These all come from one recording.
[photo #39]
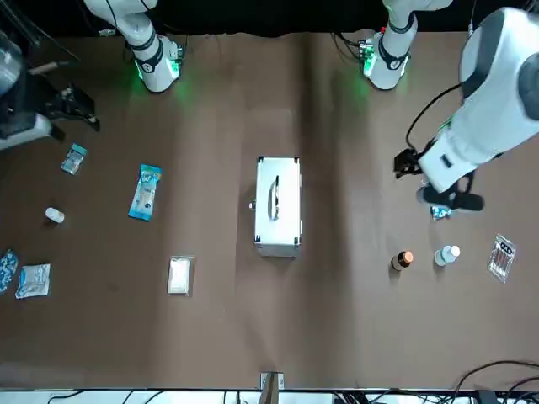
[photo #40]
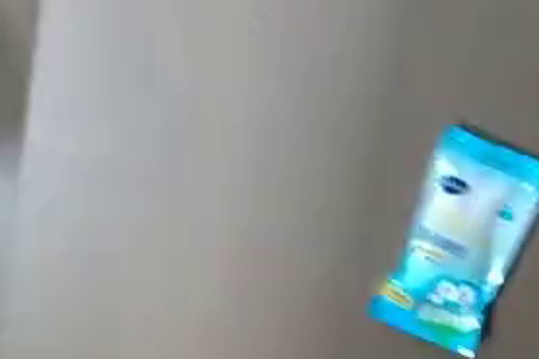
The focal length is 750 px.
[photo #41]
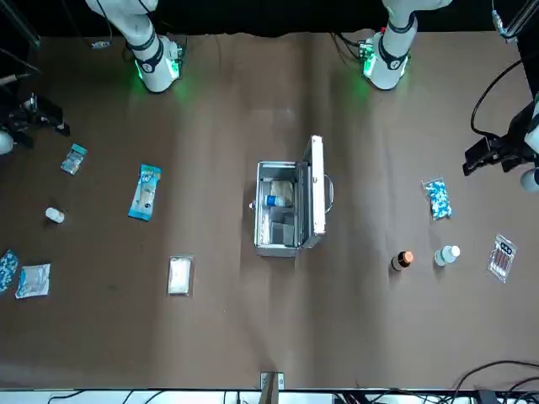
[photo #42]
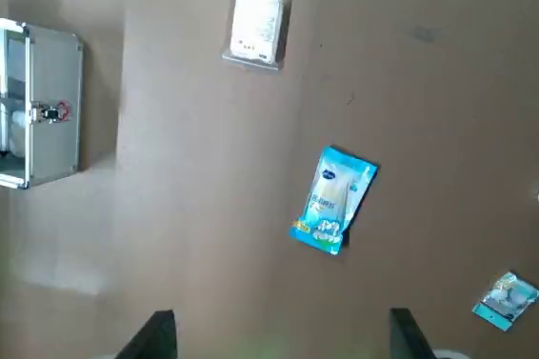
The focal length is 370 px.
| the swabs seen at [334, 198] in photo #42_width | 8.9 centimeters. |
